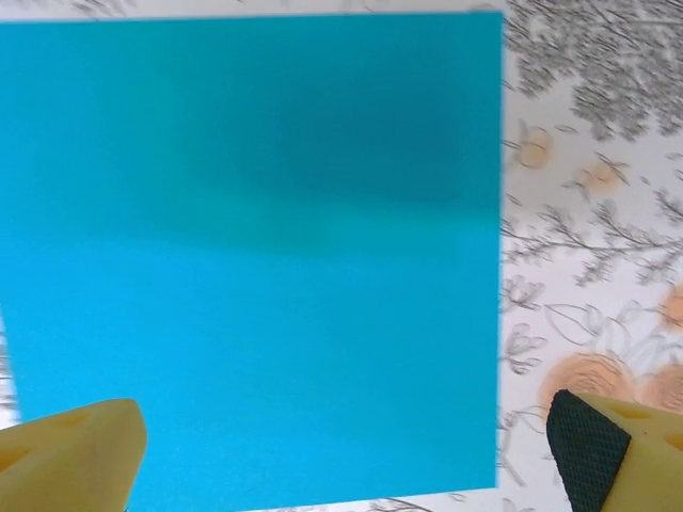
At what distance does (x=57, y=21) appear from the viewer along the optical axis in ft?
0.452

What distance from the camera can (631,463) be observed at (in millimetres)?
70

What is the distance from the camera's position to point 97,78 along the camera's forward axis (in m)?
0.141

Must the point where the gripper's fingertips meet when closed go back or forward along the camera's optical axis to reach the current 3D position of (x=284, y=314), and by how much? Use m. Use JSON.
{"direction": "forward", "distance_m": 0.066}

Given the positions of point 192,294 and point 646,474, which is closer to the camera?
point 646,474

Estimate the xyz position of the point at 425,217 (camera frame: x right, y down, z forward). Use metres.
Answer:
(0.030, -0.015, 0.157)

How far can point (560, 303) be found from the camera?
16.7cm

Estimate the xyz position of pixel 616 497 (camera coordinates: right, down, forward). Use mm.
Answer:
(48, 43, 73)

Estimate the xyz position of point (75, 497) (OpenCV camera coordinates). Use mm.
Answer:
(-46, 41, 70)

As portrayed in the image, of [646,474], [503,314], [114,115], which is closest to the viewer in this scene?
[646,474]

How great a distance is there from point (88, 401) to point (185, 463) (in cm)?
4.5

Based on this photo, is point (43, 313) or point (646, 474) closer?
point (646, 474)

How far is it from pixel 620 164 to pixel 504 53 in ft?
0.206

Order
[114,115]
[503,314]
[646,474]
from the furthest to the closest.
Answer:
1. [503,314]
2. [114,115]
3. [646,474]

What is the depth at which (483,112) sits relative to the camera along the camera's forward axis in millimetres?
153

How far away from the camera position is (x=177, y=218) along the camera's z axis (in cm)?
15.1

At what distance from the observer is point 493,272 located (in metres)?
0.163

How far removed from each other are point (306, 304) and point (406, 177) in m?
0.060

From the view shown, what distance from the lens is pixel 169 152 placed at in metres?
0.147

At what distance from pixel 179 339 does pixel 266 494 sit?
0.074m

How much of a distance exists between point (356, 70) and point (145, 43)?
73mm

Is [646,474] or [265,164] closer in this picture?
[646,474]

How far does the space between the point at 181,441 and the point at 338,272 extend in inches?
3.64

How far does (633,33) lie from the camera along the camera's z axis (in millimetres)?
152

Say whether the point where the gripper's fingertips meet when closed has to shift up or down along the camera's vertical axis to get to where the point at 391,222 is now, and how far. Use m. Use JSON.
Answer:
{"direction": "up", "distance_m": 0.048}

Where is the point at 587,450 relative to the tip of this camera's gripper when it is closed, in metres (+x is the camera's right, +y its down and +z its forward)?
(0.047, 0.003, -0.012)

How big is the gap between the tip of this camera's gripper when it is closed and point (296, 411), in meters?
0.080
